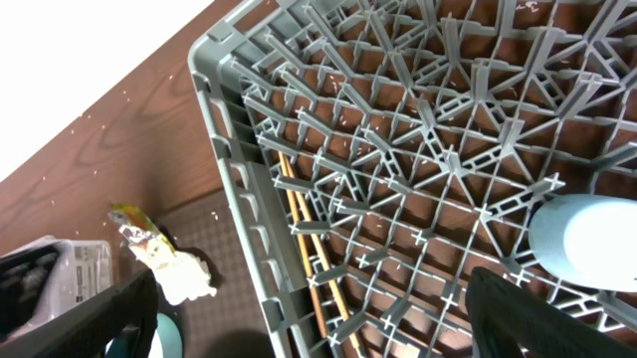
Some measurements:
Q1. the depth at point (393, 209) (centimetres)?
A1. 35.8cm

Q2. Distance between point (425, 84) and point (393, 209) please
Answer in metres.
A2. 0.143m

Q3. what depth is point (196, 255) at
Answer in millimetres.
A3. 483mm

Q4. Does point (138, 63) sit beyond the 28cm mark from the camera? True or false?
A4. True

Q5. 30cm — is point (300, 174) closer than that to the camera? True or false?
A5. False

